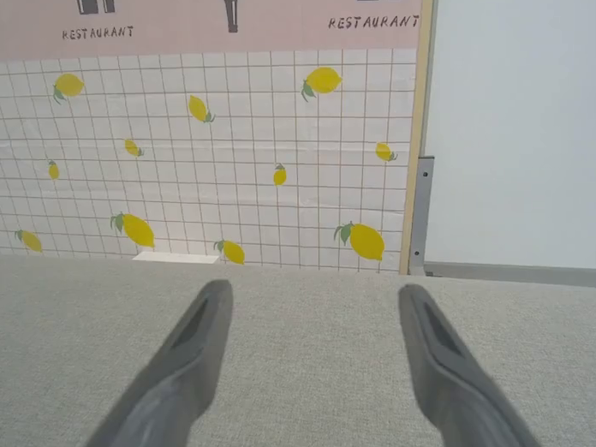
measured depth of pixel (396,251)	0.993 m
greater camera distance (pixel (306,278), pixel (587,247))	pixel (587,247)
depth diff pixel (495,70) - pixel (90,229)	-0.221 m
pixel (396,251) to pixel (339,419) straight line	0.752 m
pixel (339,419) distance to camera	0.272 m
